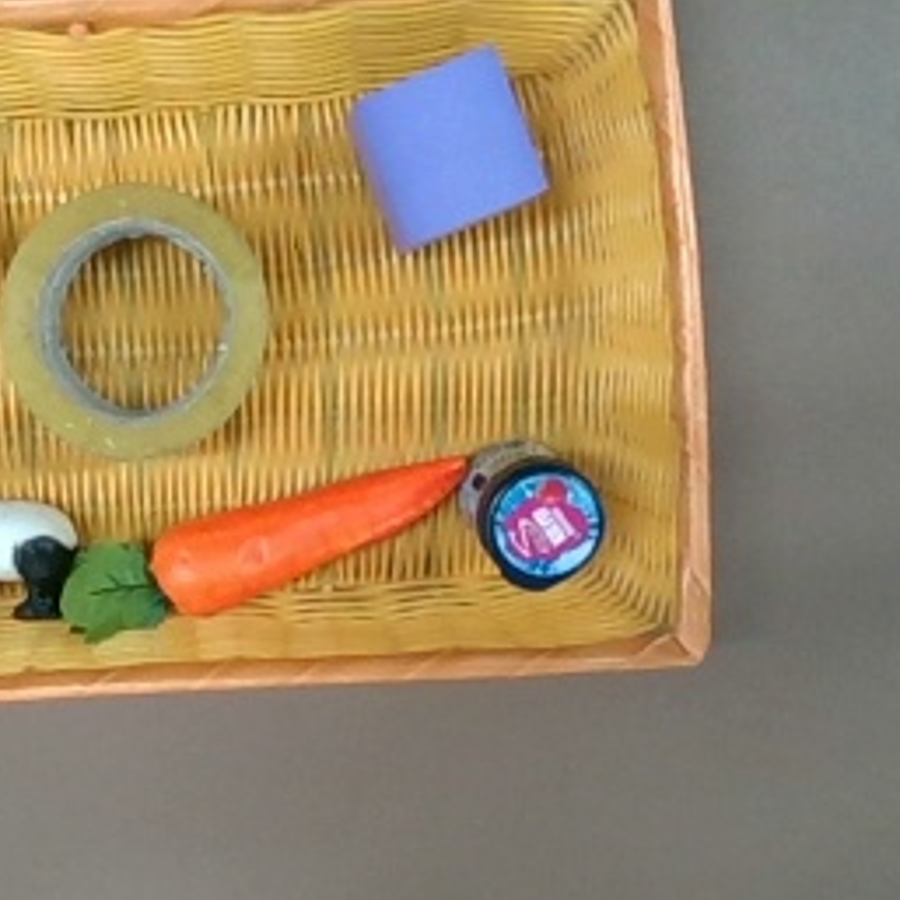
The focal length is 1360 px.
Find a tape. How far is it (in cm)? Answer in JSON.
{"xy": [103, 218], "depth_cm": 57.5}
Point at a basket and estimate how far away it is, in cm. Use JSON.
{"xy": [548, 323], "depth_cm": 59.5}
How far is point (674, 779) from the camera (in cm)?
62.8
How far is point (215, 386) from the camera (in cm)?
59.0
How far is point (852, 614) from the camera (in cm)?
61.8
